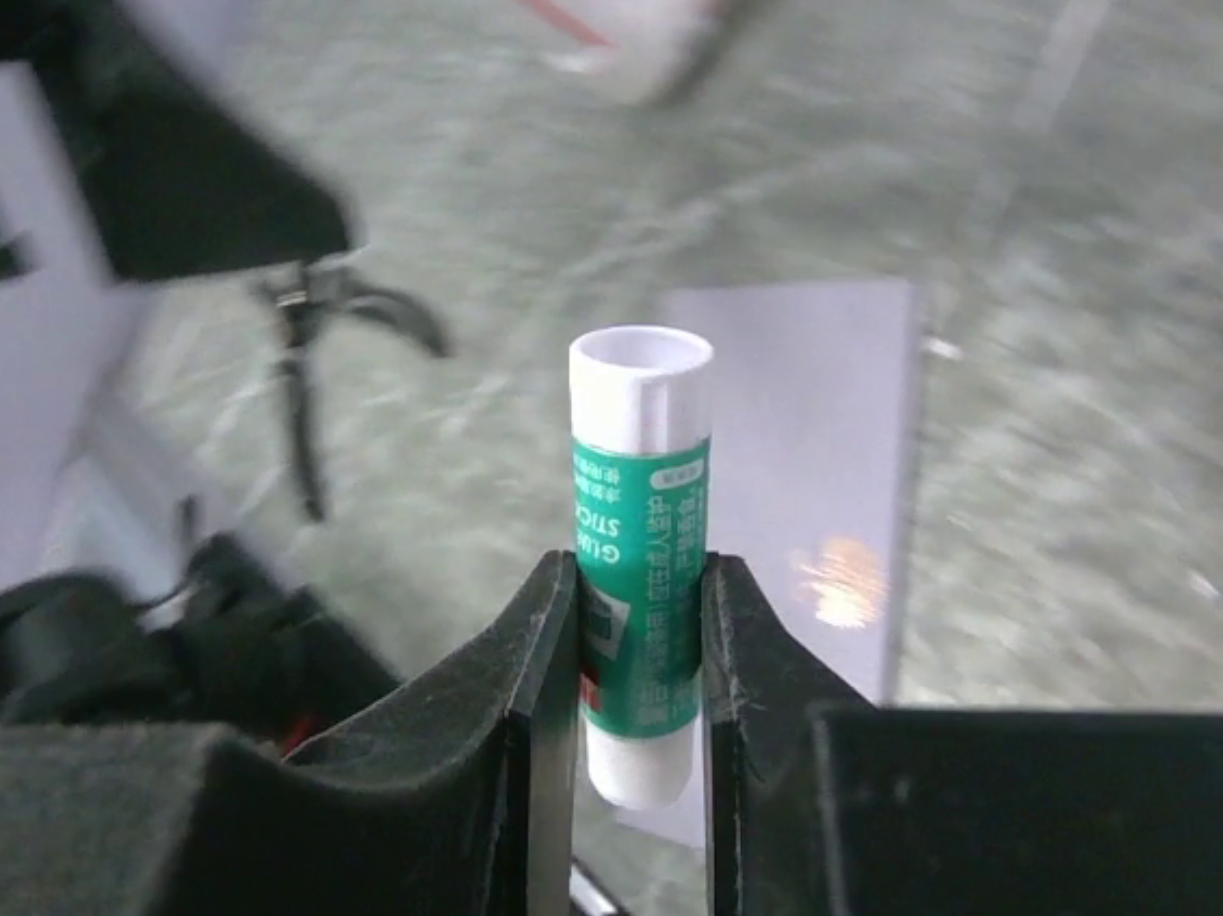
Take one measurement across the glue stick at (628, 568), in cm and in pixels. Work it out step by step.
Physical span ≈ 1.6 cm
Endpoints: (581, 568), (702, 568)
Span in the image = 702 - 581 = 121 px
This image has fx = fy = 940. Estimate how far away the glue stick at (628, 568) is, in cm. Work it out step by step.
Depth = focal length · physical span / span in the image = 940 · 1.6 / 121 = 12.4 cm
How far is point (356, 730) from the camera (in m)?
0.076
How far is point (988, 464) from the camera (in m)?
0.316
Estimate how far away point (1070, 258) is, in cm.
30.7
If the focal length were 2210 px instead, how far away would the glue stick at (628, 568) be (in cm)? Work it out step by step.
Depth = focal length · physical span / span in the image = 2210 · 1.6 / 121 = 29.2 cm
